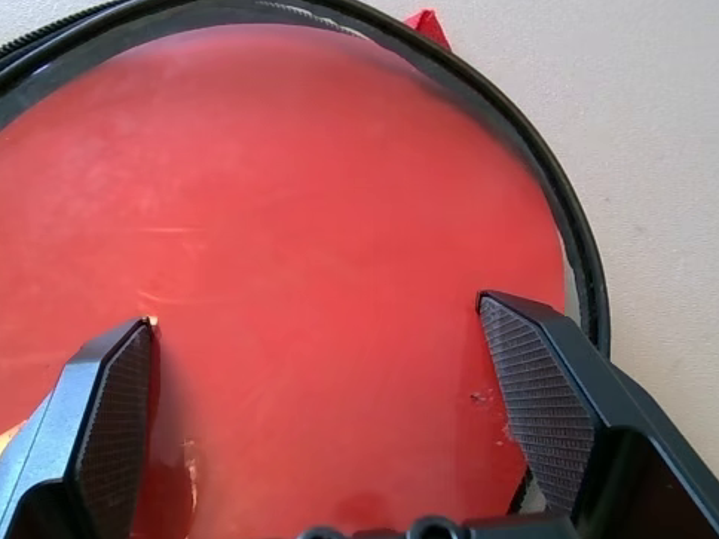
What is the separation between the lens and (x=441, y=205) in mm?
137

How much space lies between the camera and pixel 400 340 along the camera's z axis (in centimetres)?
12.3

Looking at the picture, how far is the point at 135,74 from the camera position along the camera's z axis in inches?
5.42

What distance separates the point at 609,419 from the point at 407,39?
0.109 meters

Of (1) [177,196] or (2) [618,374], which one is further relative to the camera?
(1) [177,196]

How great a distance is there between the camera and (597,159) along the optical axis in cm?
15.8

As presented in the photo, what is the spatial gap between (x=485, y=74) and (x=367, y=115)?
0.133 feet

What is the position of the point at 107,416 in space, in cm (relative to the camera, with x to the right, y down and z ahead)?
(-3.8, 2.2, 8.6)

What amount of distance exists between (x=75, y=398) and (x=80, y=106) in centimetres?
7.9

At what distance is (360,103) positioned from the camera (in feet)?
0.473

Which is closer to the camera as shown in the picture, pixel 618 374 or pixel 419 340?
pixel 618 374

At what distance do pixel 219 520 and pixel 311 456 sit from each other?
0.068 ft

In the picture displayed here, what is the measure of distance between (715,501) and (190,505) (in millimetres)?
83

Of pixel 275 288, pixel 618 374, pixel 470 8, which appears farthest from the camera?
pixel 470 8

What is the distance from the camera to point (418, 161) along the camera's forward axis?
0.140 meters

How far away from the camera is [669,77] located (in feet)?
0.549

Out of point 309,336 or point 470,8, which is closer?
point 309,336

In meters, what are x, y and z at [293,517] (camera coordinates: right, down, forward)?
(-0.013, 0.047, 0.108)

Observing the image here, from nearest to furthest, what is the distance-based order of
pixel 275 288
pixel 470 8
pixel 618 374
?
pixel 618 374, pixel 275 288, pixel 470 8

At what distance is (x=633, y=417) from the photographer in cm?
8.0

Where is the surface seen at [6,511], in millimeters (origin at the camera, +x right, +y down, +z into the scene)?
(-42, 29, 65)

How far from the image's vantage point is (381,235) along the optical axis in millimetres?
131

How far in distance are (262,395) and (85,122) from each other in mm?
75
